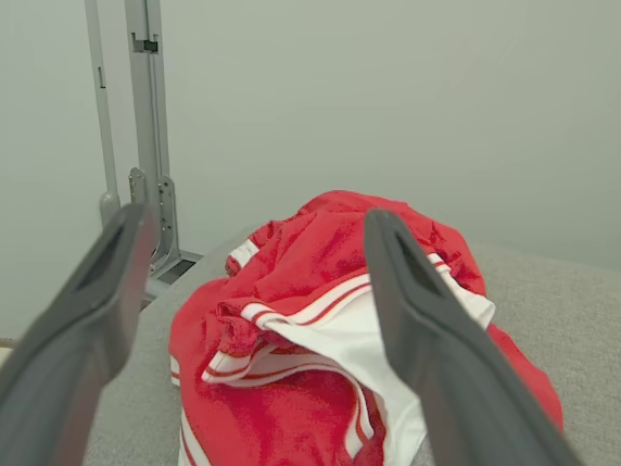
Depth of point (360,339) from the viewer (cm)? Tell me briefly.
27.2 cm, roughly.
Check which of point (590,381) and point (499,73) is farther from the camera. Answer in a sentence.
That's point (499,73).
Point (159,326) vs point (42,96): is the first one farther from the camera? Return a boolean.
false
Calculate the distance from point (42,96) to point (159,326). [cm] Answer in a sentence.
The distance is about 48.7 cm.
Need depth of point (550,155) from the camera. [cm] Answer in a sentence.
Point (550,155) sits about 72.9 cm away.
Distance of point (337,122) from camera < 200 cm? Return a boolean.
true
